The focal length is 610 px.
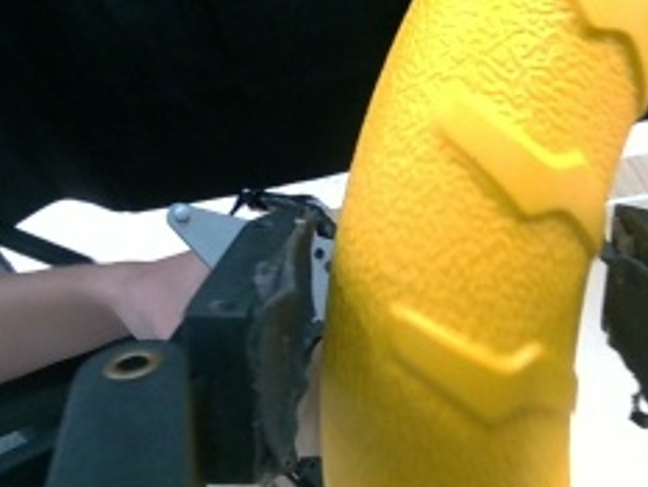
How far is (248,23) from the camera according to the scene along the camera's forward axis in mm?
1123

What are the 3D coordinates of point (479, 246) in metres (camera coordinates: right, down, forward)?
(0.022, 0.000, 0.084)

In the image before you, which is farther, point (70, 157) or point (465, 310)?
point (70, 157)

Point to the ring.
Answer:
(499, 162)

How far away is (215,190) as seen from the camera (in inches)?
54.49

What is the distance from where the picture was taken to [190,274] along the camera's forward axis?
0.32m

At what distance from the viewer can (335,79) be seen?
119.2 centimetres

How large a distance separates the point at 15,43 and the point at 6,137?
237 millimetres

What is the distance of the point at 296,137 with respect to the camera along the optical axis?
4.206 feet

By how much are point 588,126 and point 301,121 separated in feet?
3.93

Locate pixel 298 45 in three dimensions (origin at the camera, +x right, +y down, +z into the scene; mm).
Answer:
(-45, -375, 1148)

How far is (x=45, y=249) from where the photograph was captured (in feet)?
4.71

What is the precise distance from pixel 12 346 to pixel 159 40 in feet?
2.86

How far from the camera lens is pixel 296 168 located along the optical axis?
1.33 meters

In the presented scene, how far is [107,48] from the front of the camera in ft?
3.88

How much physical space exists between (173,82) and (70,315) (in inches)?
36.34

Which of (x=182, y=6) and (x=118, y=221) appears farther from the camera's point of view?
(x=118, y=221)

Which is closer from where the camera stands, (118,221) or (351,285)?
(351,285)
